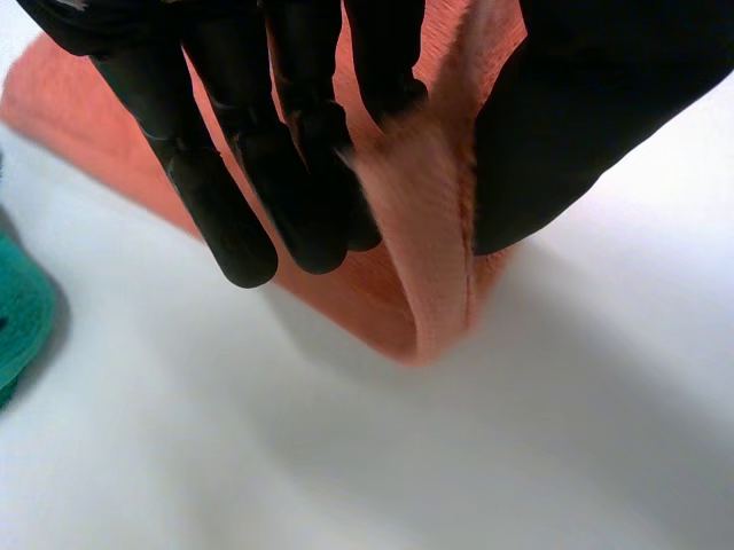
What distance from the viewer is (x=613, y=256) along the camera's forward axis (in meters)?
0.207

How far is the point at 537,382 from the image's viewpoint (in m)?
0.197

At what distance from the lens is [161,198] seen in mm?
238

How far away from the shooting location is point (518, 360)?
7.88 inches

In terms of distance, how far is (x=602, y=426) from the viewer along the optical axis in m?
0.190

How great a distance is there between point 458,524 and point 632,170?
0.595 feet

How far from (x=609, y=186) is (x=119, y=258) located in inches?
9.87

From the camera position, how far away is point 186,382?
21.5 cm

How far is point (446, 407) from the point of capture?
0.199 metres

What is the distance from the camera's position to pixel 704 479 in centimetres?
18.1

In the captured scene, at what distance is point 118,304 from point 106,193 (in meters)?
0.065

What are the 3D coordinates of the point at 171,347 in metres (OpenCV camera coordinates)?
(-0.097, 0.034, 0.221)

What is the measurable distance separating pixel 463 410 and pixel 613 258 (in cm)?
9.8

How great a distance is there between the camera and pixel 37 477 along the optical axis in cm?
21.2

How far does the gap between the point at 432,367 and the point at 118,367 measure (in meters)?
0.154

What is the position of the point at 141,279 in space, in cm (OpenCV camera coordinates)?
(-11.7, 0.0, 23.2)

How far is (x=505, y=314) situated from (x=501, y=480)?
0.234 feet

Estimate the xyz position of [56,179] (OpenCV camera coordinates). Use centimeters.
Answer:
(-17.7, -5.7, 25.4)
